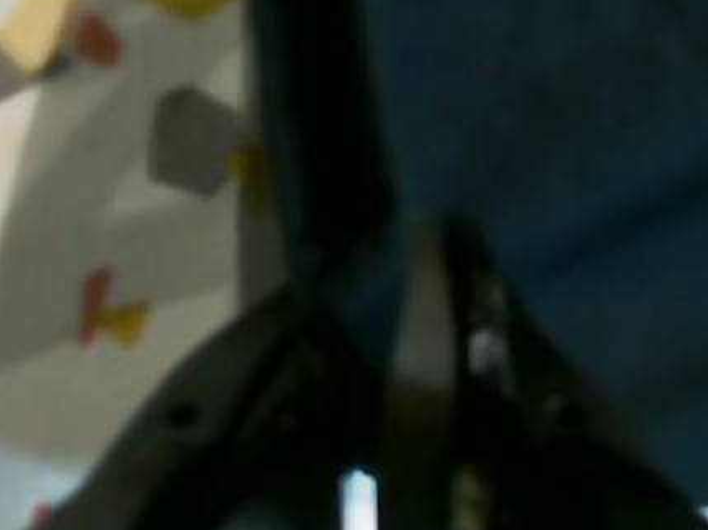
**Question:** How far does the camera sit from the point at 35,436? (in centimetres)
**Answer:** 11.3 cm

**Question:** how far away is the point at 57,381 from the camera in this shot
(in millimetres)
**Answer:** 115 mm

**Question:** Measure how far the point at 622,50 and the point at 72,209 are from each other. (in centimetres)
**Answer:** 9.0 cm

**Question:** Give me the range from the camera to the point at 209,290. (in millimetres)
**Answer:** 124 mm

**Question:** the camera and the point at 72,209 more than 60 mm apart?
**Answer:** yep

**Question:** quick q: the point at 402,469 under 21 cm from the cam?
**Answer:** yep

